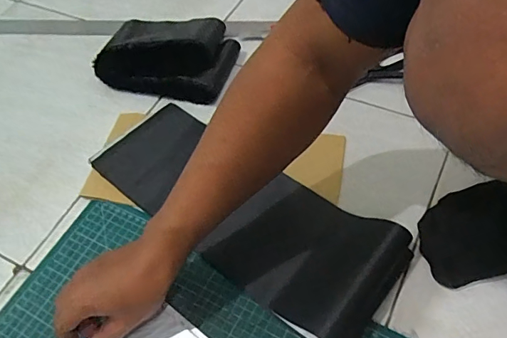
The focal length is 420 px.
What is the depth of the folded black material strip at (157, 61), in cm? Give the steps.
Opposite edges: (105, 44), (235, 64)
Actual size ≈ 19.8 cm
Apparent size = √((235 - 105)² + (64 - 44)²) = 132 px
Depth = focal length · actual size / apparent size = 420 · 19.8 / 132 = 63.0 cm
